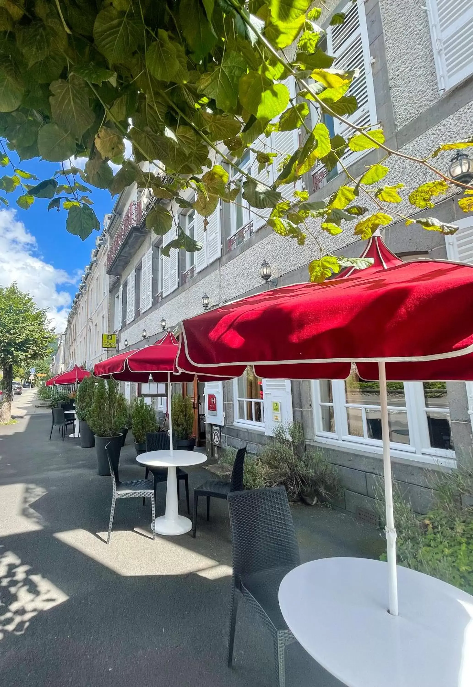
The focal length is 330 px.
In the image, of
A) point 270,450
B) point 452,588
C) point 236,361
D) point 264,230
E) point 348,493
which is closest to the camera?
point 236,361

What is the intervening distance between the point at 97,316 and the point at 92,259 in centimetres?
545

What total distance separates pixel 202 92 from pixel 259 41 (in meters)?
0.27

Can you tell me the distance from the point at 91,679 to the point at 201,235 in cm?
888

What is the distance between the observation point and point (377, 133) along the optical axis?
6.39ft

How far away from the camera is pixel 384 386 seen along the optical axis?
1.81 metres

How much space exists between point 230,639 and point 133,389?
14.2m

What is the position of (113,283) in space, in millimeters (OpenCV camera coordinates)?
(-7303, -3587, 19516)

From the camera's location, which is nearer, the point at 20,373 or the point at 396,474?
the point at 396,474

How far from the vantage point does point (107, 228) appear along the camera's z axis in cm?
2044

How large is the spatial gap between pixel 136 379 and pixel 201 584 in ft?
14.4

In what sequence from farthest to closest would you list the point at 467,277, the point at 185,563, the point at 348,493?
the point at 348,493, the point at 185,563, the point at 467,277

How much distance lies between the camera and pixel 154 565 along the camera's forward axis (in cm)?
338

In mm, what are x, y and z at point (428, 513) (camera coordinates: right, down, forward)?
(1834, 1623, 3129)

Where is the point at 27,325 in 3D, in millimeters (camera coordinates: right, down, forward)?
(-10305, -886, 16172)

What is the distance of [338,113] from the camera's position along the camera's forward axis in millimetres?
1486

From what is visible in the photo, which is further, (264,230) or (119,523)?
(264,230)

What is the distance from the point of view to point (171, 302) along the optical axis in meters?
10.7

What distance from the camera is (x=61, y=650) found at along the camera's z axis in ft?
7.58

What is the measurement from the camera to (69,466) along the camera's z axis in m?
7.60

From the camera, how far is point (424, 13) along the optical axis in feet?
12.4

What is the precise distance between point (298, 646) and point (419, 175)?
4.58 metres

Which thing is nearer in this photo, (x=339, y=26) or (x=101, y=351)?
(x=339, y=26)
